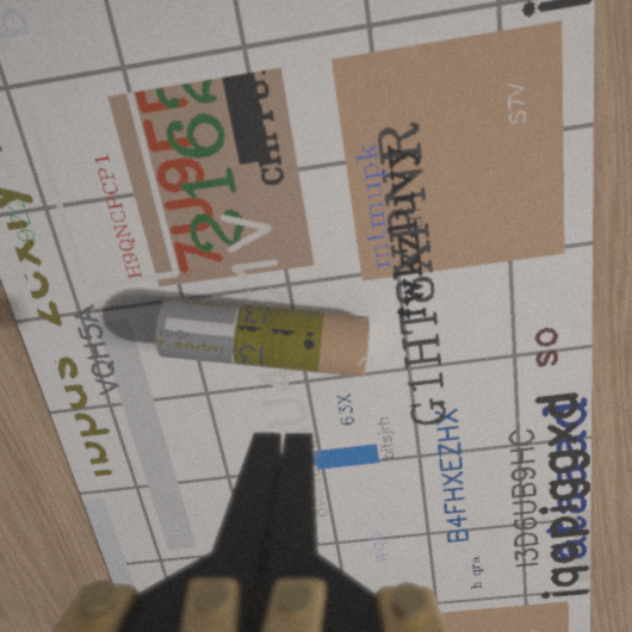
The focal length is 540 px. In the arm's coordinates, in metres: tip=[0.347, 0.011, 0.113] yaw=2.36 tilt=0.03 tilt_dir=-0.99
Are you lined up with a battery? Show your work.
Battery: at (262, 336)
Where the gripper would land: (306, 332)
Offset right in the image: about -0.015 m
Offset up in the image: about -0.002 m
Image right, in the arm's axes = (cos(yaw), sin(yaw)) = (cos(2.36), sin(2.36)) = (-0.710, 0.704)
Image up, in the arm's axes = (-sin(yaw), cos(yaw)) = (-0.704, -0.710)
Move = offset right * image right + offset up * image up = -0.015 * (-0.710, 0.704) + (-0.002) * (-0.704, -0.710) = (0.012, -0.009) m
New position = tip + move = (0.347, 0.011) + (0.012, -0.009) = (0.359, 0.002) m
Length of the move = sqrt(0.012^2 + (-0.009)^2) = 0.015 m
Lined up (within 0.02 m)? 0.015 < 0.02, so yes
